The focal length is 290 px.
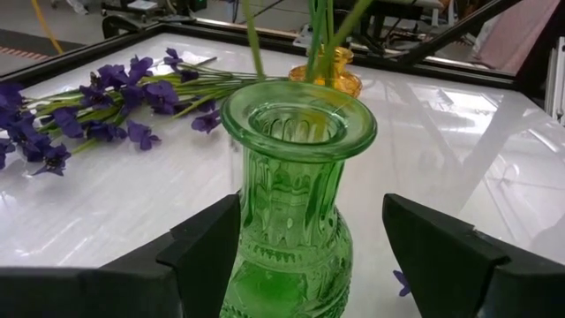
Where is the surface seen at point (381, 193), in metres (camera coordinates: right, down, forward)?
(0.092, 0.029, 0.273)

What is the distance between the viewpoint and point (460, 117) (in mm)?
423

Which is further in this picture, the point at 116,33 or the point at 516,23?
the point at 516,23

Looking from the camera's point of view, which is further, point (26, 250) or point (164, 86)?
point (164, 86)

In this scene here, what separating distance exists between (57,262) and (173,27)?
1.829ft

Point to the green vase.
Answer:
(291, 212)

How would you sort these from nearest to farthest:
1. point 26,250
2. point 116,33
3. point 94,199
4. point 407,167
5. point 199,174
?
point 26,250
point 94,199
point 199,174
point 407,167
point 116,33

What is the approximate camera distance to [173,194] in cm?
24.4

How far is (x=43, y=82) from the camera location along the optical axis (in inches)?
14.83

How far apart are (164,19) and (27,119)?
457 millimetres

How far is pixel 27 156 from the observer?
0.818 feet

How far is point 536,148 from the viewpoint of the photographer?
0.37m

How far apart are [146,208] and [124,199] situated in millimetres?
22

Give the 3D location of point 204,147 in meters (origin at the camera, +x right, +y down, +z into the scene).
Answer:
(-0.085, -0.015, 0.301)

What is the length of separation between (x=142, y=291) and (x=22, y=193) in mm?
259

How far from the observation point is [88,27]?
11.231 ft

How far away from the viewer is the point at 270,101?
0.11 metres

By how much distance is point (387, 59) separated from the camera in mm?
558
